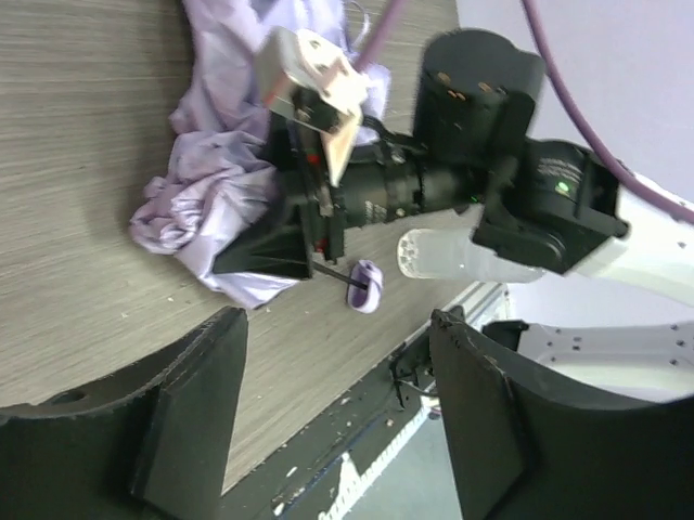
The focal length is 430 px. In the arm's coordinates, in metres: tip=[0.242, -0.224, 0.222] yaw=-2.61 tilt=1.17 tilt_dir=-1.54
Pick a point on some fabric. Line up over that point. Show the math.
Fabric: at (215, 190)
Going straight down, the gripper lands at: (107, 301)
Error right in the picture ≈ 0.035 m
Error up in the picture ≈ 0.071 m
Picture right, in the arm's axes = (cos(yaw), sin(yaw)) = (cos(-2.61), sin(-2.61)) = (-0.862, -0.507)
Picture up, in the arm's axes = (-sin(yaw), cos(yaw)) = (0.507, -0.862)
Move = error right × picture right + error up × picture up = 0.035 × (-0.862, -0.507) + 0.071 × (0.507, -0.862) = (0.006, -0.079) m
Goal = tip + move = (0.242, -0.224) + (0.006, -0.079) = (0.248, -0.303) m
Distance to move = √(0.006² + (-0.079)²) = 0.079 m
Lined up before the move (within 0.02 m)? 0.079 ≥ 0.02, so no
